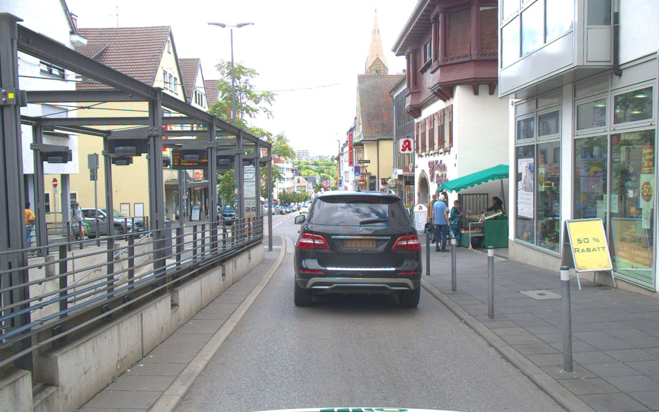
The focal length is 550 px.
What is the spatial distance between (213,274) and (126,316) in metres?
3.49

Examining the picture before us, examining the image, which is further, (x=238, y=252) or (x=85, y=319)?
(x=238, y=252)

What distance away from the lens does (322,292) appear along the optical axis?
8.45m

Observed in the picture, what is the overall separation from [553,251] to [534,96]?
11.4ft

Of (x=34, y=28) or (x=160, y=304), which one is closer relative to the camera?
(x=34, y=28)

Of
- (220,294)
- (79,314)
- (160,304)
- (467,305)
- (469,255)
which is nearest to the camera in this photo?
(79,314)

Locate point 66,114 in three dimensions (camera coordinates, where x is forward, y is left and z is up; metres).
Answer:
(24.48, 11.87, 3.73)

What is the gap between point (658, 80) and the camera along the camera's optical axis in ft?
26.9

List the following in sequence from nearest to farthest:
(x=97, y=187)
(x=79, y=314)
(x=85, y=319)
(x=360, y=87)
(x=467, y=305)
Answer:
(x=79, y=314), (x=85, y=319), (x=467, y=305), (x=97, y=187), (x=360, y=87)

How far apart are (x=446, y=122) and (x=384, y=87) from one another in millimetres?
37962

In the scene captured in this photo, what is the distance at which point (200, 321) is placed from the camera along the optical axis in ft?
23.7

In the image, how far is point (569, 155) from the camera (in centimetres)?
1119

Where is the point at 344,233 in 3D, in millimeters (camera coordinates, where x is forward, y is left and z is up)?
(7693, -139, -410)

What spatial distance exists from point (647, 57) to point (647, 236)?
2963 mm

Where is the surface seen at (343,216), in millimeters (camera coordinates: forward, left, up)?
(8644, -127, -200)

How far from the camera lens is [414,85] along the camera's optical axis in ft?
90.2

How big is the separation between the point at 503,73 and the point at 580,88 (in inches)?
104

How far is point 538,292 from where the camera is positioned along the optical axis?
9.25 meters

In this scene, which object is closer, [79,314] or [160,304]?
[79,314]

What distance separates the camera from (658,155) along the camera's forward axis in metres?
8.12

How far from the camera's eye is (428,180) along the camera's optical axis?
2598cm

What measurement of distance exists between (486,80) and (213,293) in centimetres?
1437

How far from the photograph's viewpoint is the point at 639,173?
875 centimetres
